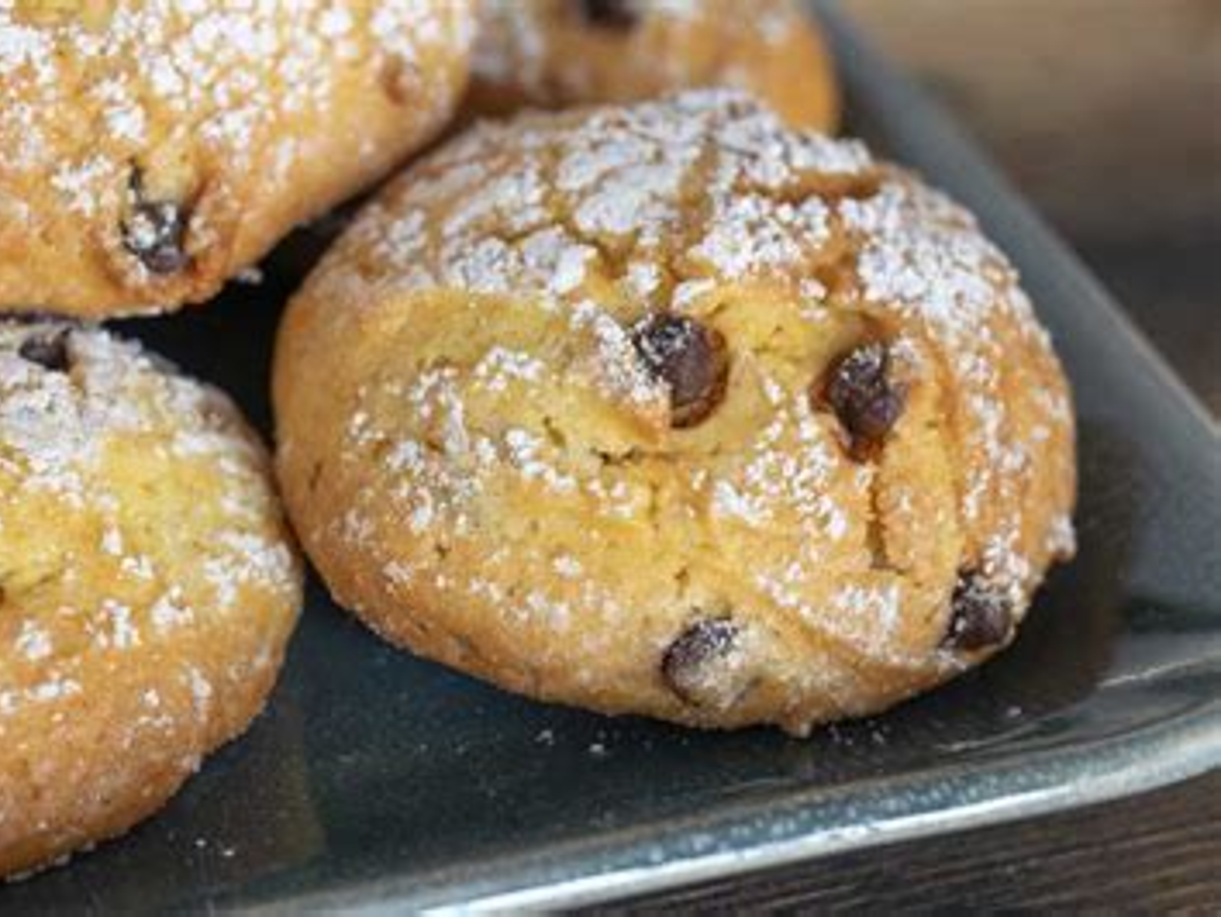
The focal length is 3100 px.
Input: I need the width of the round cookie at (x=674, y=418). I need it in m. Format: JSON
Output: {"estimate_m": 0.061}
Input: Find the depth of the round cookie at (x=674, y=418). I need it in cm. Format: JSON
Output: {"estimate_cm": 23.5}
